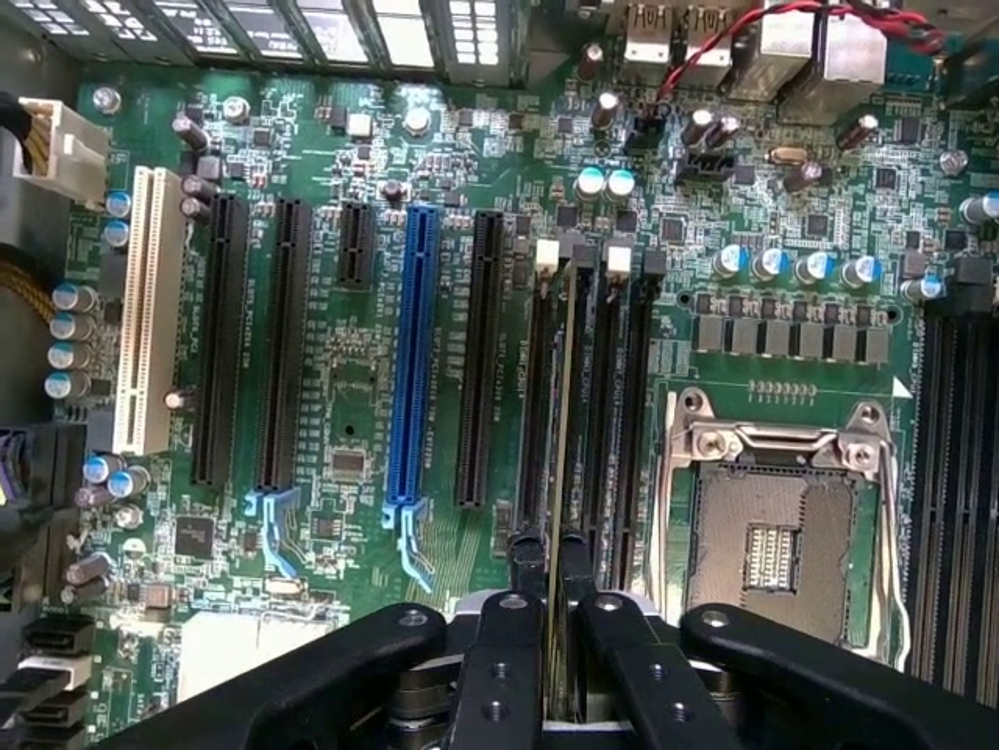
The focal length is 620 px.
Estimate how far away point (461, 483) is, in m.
0.19
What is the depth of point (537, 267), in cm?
17.8
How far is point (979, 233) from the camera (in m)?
0.19
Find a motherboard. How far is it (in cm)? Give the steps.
Pixel: (453, 319)
Edge pixels: (60, 403), (918, 384)
Size in the image = √((918 - 60)² + (403 - 384)²) = 858 px
Actual size ≈ 27.3 cm
Distance = focal length · actual size / size in the image = 620 · 27.3 / 858 = 19.7 cm
